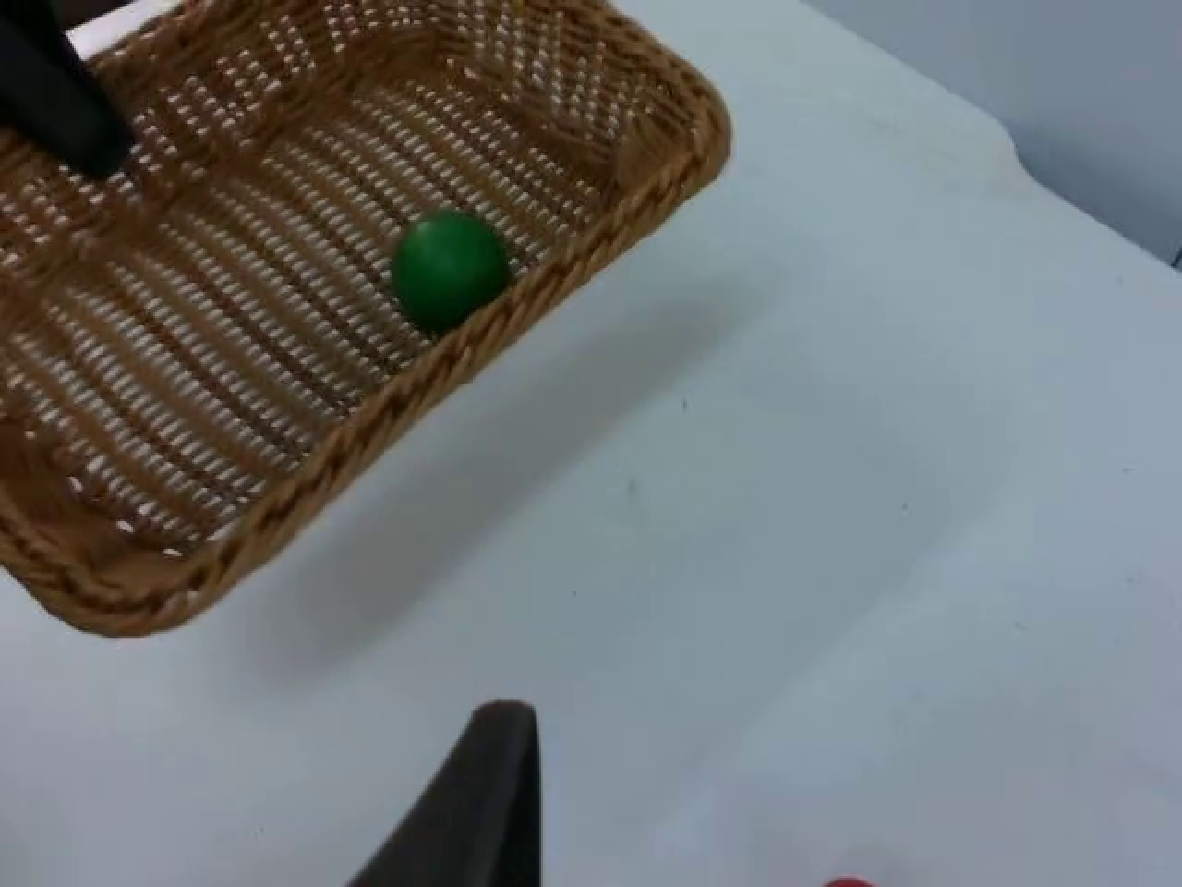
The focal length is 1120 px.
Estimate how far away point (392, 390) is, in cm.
35.7
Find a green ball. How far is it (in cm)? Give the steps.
Location: (449, 270)
Edges: (400, 302), (493, 233)
Apparent size = √((493 - 400)² + (302 - 233)²) = 116 px
Physical size ≈ 4.6 cm
Depth = focal length × physical size / apparent size = 1120 × 4.6 / 116 = 44.4 cm
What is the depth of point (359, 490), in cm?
55.9
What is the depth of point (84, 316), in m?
0.45
